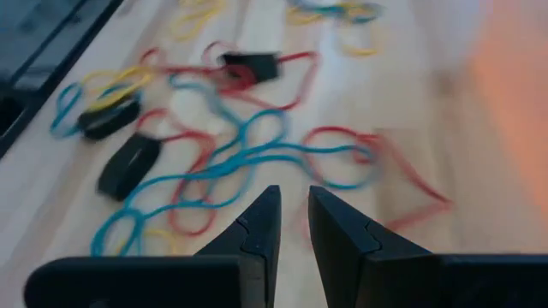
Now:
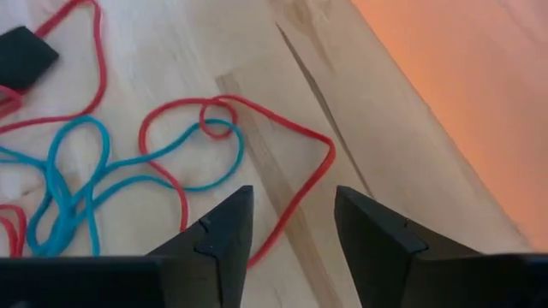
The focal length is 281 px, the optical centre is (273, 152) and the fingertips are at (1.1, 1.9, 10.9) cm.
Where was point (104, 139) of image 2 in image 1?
[283, 127]
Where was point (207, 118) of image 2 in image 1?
[358, 147]
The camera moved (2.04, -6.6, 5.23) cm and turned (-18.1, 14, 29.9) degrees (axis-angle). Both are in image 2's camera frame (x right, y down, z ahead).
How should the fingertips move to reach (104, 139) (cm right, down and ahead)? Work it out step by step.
In image 1: (283, 127)
Lens distortion: small
Without the rotation = (283, 127) rotated by (18.1, -14, -29.9) degrees = (174, 51)
Shift in y = 51 - 139 = -88 px
Pixels from centre = 51 - 152 = -101 px
Depth = (focal length · move down - pixels from centre · move ahead) / shift = (281 · (-6.6) - (-101) · 5.23) / (-88) = (-1854.6 - (-528.23)) / (-88) = -1326.37 / (-88) = 15.1 cm
Right of the camera = (x - centre x) · depth / focal length = (104 - 273) · 15.1 / 281 = -9.1 cm
Down from the camera = (y - centre y) · depth / focal length = (139 - 152) · 15.1 / 281 = -0.7 cm
From the fingertips = (right, down, depth) - fingertips = (-9.1, -0.7, 15.1) - (1.1, 1.9, 10.9) = (-10.2, -2.6, 4.2) cm
If I closed now, would that point be between the fingertips? no
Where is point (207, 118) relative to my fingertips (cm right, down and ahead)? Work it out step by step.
In image 1: (358, 147)
Lens distortion: small
Without the rotation = (358, 147) rotated by (18.1, -14, -29.9) degrees = (255, 34)
Shift in y = 34 - 118 = -84 px
Pixels from centre = 34 - 152 = -118 px
Depth = (focal length · move down - pixels from centre · move ahead) / shift = (281 · (-6.6) - (-118) · 5.23) / (-84) = (-1854.6 - (-617.14)) / (-84) = -1237.46 / (-84) = 14.7 cm
Right of the camera = (x - centre x) · depth / focal length = (207 - 273) · 14.7 / 281 = -3.5 cm
Down from the camera = (y - centre y) · depth / focal length = (118 - 152) · 14.7 / 281 = -1.8 cm
From the fingertips = (right, down, depth) - fingertips = (-3.5, -1.8, 14.7) - (1.1, 1.9, 10.9) = (-4.6, -3.7, 3.8) cm
If I closed now, would that point be between the fingertips? no
